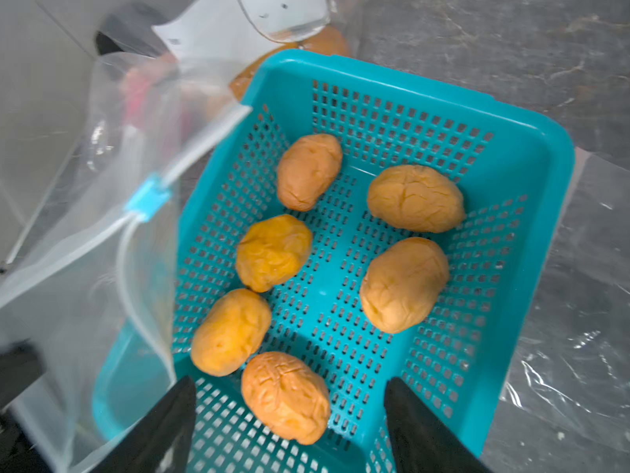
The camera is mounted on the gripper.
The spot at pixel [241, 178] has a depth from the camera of 0.259 m.
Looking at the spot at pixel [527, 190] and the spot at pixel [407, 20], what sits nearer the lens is the spot at pixel [527, 190].
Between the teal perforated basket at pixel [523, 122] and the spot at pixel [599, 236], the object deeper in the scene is the spot at pixel [599, 236].
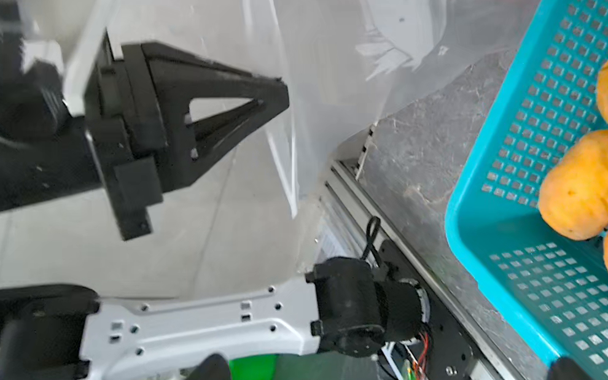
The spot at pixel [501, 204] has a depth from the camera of 0.333 m.
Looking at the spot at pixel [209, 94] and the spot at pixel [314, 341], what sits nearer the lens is the spot at pixel [209, 94].
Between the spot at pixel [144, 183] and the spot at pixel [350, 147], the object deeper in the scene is the spot at pixel [350, 147].
